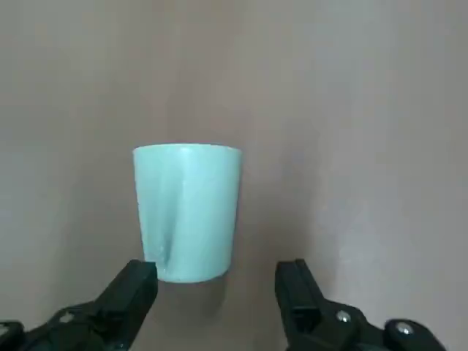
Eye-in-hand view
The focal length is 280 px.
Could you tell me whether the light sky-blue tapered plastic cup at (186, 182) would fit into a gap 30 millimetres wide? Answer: No
